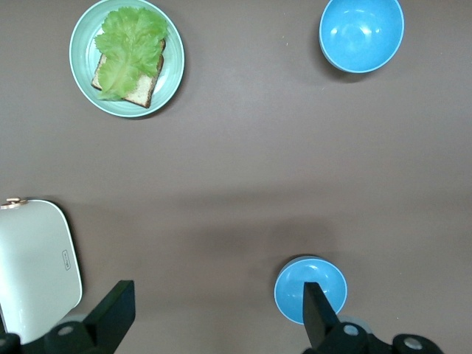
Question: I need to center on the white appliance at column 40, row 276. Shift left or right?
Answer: left

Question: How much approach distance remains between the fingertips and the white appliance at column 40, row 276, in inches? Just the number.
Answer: 11.2

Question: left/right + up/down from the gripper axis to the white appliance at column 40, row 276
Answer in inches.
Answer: left by 12.3, down by 4.7

